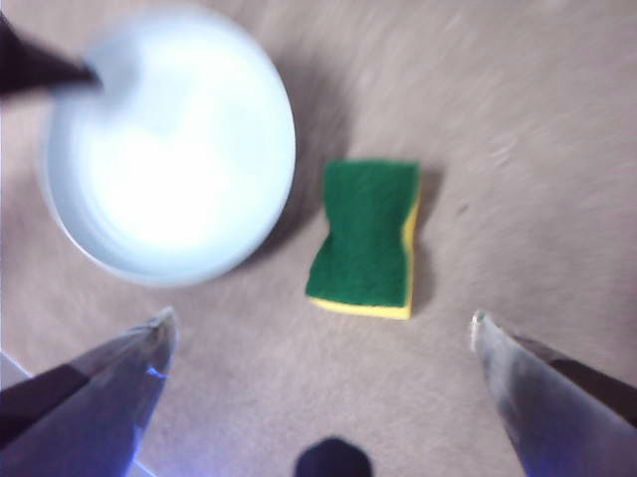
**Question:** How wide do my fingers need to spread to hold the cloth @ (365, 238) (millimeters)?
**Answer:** 58 millimeters.

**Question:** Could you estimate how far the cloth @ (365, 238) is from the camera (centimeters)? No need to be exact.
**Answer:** 29 centimeters.

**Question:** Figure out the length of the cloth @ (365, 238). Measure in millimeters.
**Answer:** 104 millimeters.

